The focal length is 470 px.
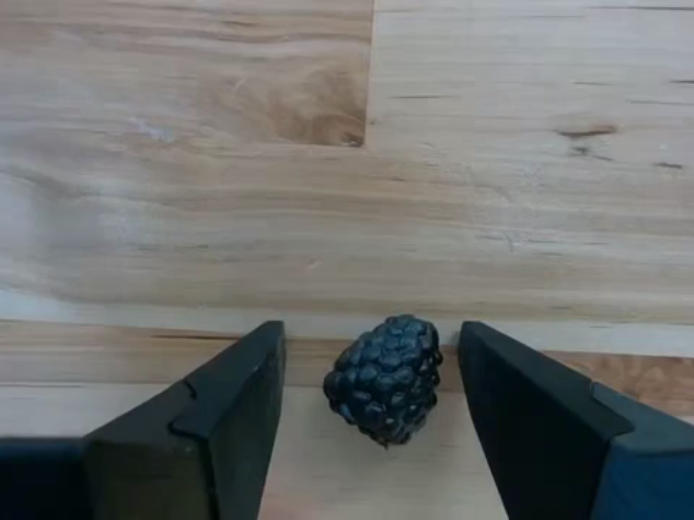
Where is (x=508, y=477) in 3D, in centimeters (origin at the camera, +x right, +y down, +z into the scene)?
(2.9, 3.9, 8.3)

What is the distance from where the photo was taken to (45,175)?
0.10 metres

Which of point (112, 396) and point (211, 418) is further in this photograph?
point (112, 396)

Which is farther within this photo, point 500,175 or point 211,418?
point 500,175

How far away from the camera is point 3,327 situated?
10.6 centimetres

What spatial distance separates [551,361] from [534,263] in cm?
3.0

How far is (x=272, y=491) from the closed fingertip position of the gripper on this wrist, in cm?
4.6

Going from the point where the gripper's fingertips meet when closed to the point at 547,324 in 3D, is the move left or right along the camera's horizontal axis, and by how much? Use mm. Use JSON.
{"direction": "right", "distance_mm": 39}

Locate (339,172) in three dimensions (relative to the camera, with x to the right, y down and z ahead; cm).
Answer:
(-0.2, -1.9, 10.3)

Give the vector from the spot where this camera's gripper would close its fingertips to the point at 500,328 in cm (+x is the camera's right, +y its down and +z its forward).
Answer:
(2.8, -0.4, 0.0)

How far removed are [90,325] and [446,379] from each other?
84mm

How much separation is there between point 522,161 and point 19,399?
0.13m

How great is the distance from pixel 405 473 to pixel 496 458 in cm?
3.4

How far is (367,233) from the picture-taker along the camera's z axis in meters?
0.10

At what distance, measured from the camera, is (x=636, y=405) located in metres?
0.07

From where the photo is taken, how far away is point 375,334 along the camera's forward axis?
97 millimetres

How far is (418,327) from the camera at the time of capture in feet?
0.32

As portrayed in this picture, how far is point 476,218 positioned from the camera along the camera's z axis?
10.6 cm

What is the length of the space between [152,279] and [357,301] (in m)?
0.05

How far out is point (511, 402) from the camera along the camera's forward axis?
0.269 ft

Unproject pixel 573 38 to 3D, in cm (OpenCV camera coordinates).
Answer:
(4.9, -4.8, 10.1)

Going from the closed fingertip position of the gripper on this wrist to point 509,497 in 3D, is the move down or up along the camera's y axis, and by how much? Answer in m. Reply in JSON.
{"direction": "down", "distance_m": 0.023}

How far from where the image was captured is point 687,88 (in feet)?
0.34

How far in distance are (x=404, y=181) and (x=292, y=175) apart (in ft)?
0.08
